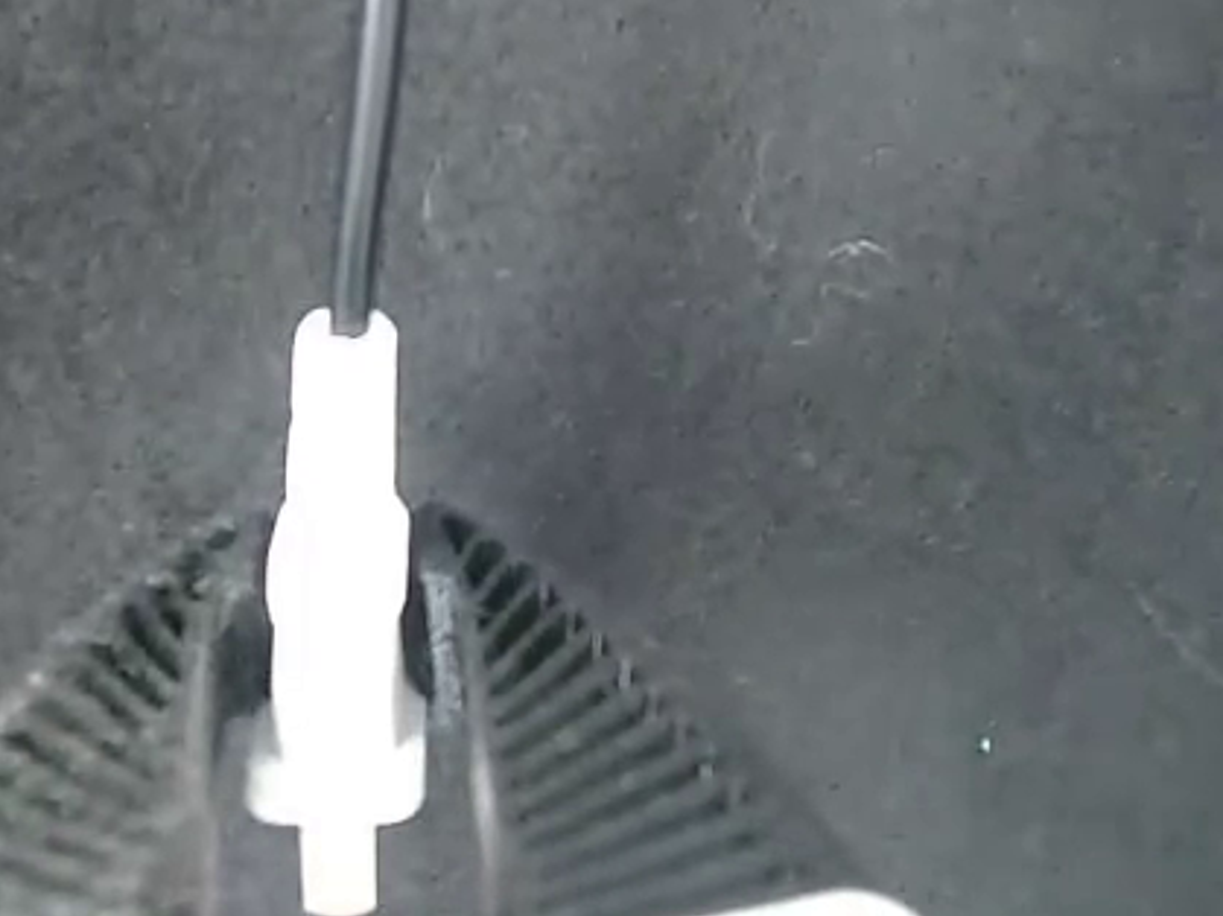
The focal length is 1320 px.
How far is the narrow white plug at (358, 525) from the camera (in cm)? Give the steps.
Actual size ≈ 5.6 cm
Opposite edges: (325, 914), (377, 312)
Size in the image = √((377 - 325)² + (914 - 312)²) = 604 px
Distance = focal length × actual size / size in the image = 1320 × 5.6 / 604 = 12.2 cm
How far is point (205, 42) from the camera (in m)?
0.144
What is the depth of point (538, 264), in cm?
14.8
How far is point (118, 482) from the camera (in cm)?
15.1
